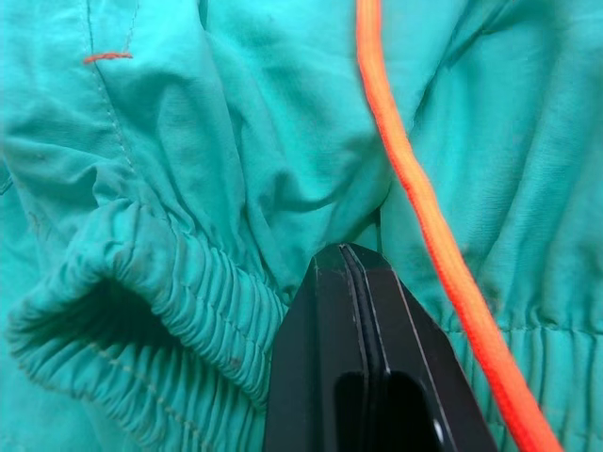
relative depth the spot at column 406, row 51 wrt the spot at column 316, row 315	21 mm.
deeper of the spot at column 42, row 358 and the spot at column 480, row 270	The spot at column 480, row 270.
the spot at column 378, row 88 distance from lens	82 mm.
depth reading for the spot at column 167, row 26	83 mm.
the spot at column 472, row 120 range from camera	92 mm.
